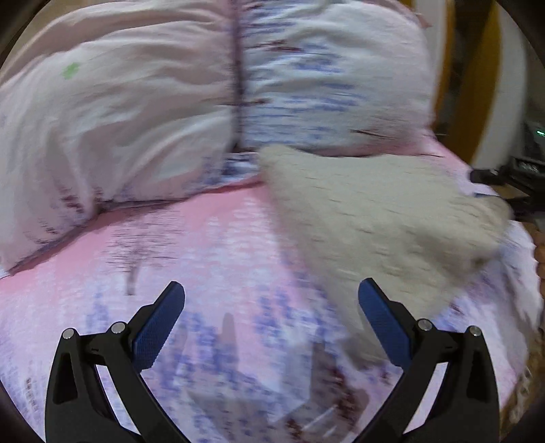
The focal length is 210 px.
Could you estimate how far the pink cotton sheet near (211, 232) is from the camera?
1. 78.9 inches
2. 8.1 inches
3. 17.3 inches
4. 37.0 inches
2.

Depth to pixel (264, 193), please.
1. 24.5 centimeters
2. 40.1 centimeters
1.

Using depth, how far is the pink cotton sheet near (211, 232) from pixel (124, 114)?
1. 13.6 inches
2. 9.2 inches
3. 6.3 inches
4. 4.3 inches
3.

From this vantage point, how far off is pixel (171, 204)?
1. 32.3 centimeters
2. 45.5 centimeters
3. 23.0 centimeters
3.

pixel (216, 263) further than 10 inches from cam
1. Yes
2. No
2.

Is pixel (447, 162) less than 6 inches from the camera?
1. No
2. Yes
1.

